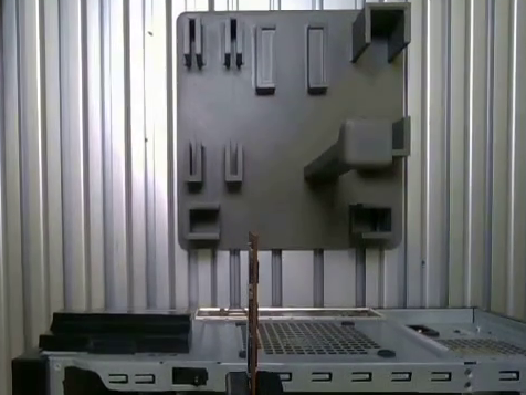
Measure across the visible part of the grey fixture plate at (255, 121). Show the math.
True size: about 21.5 cm
Edges: (292, 11), (292, 249)
Size in the image = 249 - 11 = 238 px
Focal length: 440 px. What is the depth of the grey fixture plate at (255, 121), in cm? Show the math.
Distance from the camera = focal length * true size / size in the image = 440 * 21.5 / 238 = 39.7 cm
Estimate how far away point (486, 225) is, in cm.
40.6
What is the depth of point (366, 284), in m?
0.41
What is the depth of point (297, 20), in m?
0.39
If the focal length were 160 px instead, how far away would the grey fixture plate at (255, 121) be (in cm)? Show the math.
Distance from the camera = focal length * true size / size in the image = 160 * 21.5 / 238 = 14.5 cm
